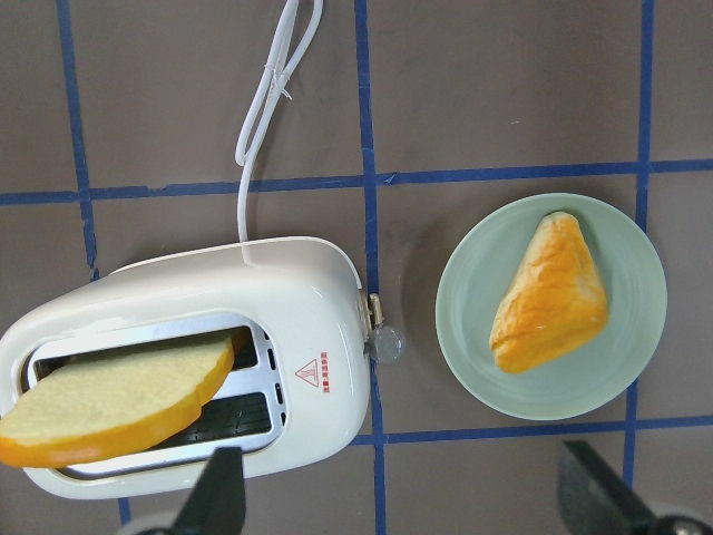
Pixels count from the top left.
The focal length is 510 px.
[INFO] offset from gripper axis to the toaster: 5 cm to the left, then 3 cm up
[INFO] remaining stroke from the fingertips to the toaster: 14 cm
